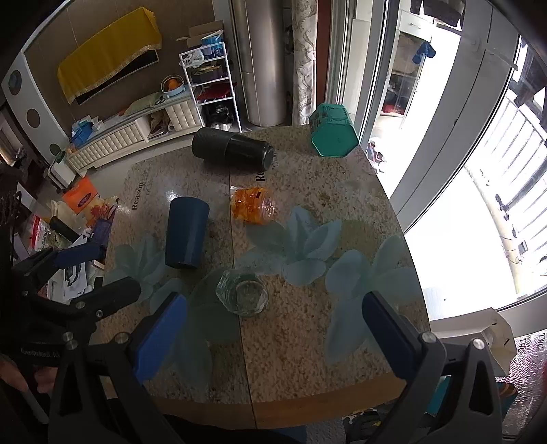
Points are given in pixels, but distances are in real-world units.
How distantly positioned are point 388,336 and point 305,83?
5.282ft

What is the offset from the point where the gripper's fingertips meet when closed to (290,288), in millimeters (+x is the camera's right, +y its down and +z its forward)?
(23, 55, 206)

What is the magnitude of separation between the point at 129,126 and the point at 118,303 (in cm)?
211.3

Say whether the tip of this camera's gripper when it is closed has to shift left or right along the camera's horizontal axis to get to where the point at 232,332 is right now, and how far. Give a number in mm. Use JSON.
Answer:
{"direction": "left", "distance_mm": 70}

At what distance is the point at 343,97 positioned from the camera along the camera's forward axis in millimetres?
1393

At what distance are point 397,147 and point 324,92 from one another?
2.640 feet

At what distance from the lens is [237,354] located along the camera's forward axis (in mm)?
290

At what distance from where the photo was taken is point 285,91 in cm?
143.5

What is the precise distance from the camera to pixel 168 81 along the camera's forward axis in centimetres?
127.9

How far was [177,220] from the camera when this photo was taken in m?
0.328

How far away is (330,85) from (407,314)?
1622mm

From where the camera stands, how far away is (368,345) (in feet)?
0.922

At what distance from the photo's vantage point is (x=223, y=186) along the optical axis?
43.8cm

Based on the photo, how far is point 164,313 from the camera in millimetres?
84

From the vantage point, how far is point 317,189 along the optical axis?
1.378ft

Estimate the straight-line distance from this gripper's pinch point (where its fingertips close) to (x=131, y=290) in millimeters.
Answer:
99

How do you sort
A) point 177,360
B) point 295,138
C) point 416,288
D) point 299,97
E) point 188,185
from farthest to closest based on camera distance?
point 299,97 → point 295,138 → point 188,185 → point 416,288 → point 177,360

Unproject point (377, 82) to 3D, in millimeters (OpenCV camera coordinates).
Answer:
(502, -736, 744)

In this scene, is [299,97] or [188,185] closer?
[188,185]

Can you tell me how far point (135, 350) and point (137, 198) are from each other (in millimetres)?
507

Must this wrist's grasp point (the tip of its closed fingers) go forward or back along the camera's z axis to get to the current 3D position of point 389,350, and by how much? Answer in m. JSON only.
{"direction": "back", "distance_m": 0.056}

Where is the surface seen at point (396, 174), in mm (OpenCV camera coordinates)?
(927, -445, 1383)

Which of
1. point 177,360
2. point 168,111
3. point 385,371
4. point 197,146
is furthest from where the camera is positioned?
point 168,111

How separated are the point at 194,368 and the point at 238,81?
5.945 feet

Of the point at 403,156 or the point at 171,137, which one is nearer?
the point at 403,156

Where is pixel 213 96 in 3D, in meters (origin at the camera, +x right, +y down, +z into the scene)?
(-0.499, -1.097, 1.375)
